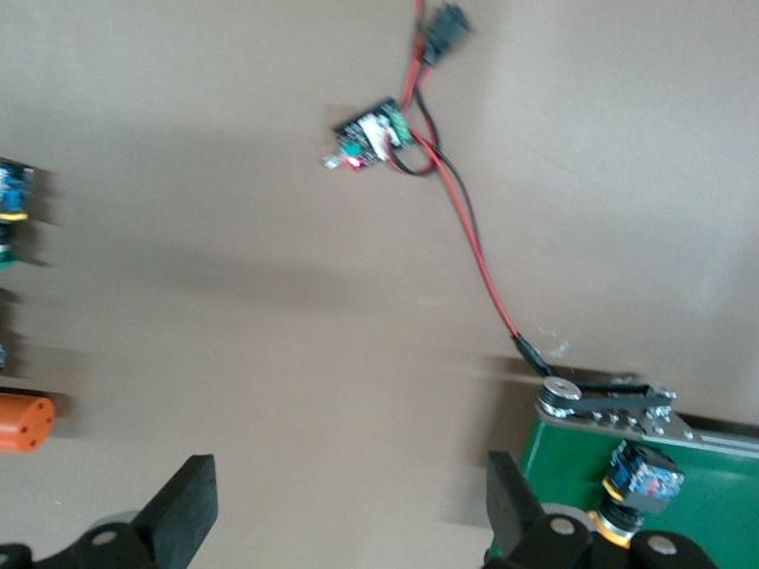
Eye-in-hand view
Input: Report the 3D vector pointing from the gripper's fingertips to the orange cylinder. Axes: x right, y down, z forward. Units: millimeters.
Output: (-281, 41, 208)
